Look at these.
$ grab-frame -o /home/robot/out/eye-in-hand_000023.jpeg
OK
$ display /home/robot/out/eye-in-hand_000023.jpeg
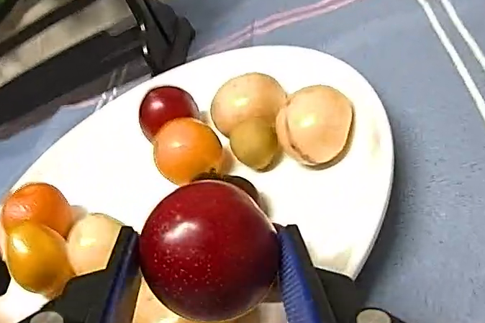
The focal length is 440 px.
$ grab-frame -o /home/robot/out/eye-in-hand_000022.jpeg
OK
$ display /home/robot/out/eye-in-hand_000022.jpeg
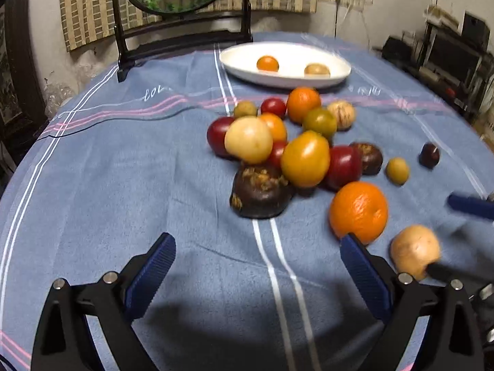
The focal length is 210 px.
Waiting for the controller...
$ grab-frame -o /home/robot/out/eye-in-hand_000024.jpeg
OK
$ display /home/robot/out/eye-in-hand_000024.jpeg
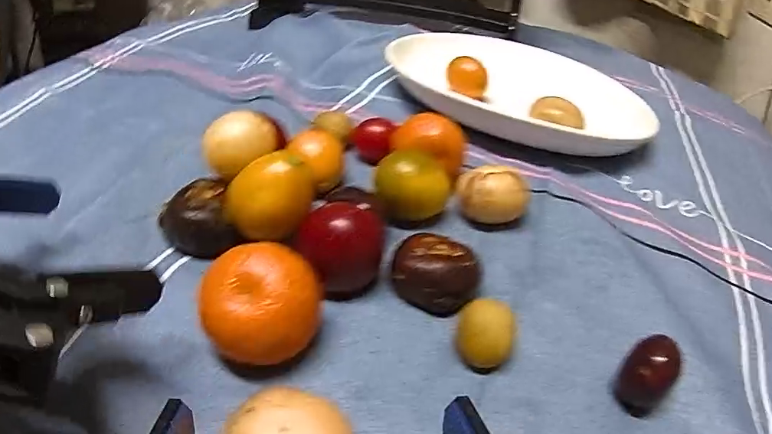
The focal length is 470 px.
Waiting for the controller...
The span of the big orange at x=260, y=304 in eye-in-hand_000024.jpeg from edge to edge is 4.4cm.
